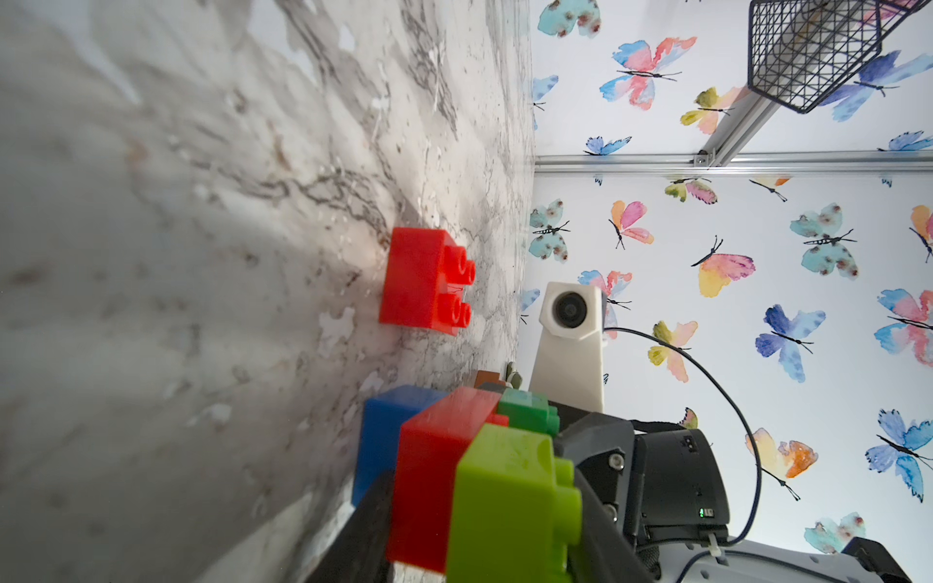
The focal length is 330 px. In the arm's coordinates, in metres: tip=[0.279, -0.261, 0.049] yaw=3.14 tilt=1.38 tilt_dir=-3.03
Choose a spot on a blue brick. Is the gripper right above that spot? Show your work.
Blue brick: at (400, 403)
Where the gripper would land: (356, 462)
Gap right in the image ≈ 0.010 m
Gap up in the image ≈ 0.015 m
Image right, in the arm's axes = (cos(yaw), sin(yaw)) = (cos(3.14), sin(3.14)) = (-1.000, 0.002)
Image up, in the arm's axes = (-sin(yaw), cos(yaw)) = (-0.002, -1.000)
Move = gap right × image right + gap up × image up = 0.010 × (-1.000, 0.002) + 0.015 × (-0.002, -1.000) = (-0.010, -0.015) m
Target = tip + move = (0.279, -0.261) + (-0.010, -0.015) = (0.269, -0.276) m
Distance to move = √((-0.010)² + (-0.015)²) = 0.018 m
Lined up (within 0.02 m)? 0.018 < 0.02, so yes
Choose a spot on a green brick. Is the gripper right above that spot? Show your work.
Green brick: at (516, 517)
Where the gripper would land: (356, 462)
Gap right in the image ≈ -0.026 m (measured in the arm's xy plane; from this camera angle, the point appears right of the landing spot)
Gap up in the image ≈ 0.024 m (measured in the arm's xy plane; from this camera angle, the point appears below the landing spot)
Image right, in the arm's axes = (cos(yaw), sin(yaw)) = (cos(3.14), sin(3.14)) = (-1.000, 0.002)
Image up, in the arm's axes = (-sin(yaw), cos(yaw)) = (-0.002, -1.000)
Move = gap right × image right + gap up × image up = -0.026 × (-1.000, 0.002) + 0.024 × (-0.002, -1.000) = (0.026, -0.024) m
Target = tip + move = (0.279, -0.261) + (0.026, -0.024) = (0.305, -0.285) m
Distance to move = √(0.026² + (-0.024)²) = 0.035 m
Lined up (within 0.02 m)? 0.035 ≥ 0.02, so no
